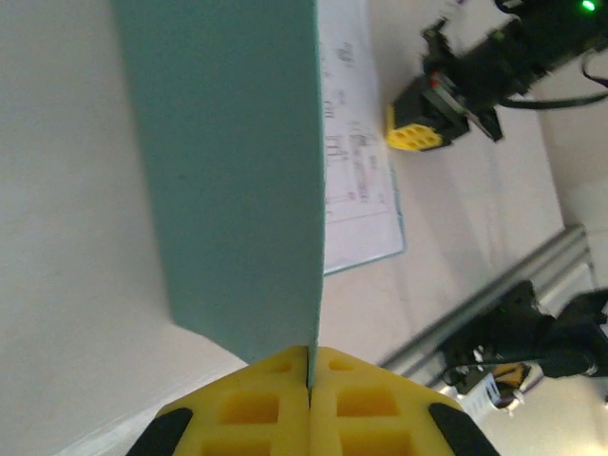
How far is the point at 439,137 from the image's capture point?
35.8 cm

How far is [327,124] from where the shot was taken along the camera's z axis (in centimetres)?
36.7

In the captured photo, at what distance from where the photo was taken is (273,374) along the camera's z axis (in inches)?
3.00

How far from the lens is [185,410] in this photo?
0.207 ft

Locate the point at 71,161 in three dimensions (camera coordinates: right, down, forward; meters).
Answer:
(-0.158, -0.045, 0.251)

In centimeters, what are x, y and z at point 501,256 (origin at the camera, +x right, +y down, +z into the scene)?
(26.8, 4.0, 50.6)

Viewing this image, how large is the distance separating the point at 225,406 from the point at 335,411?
0.78 inches

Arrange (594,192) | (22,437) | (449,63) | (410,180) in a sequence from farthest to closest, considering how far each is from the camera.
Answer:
(594,192)
(410,180)
(449,63)
(22,437)

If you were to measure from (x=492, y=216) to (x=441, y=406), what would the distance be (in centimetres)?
49.8

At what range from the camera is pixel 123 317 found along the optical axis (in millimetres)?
262

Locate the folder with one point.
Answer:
(228, 161)

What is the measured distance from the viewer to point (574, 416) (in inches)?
22.72

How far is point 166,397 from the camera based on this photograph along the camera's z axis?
0.273 m

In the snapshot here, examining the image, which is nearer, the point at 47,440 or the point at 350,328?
the point at 47,440

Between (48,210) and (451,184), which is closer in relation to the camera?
(48,210)

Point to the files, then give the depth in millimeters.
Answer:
(356, 161), 382 millimeters

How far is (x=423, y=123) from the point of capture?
34.6cm

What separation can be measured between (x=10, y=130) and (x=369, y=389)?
0.274m

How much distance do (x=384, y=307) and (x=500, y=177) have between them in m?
0.275
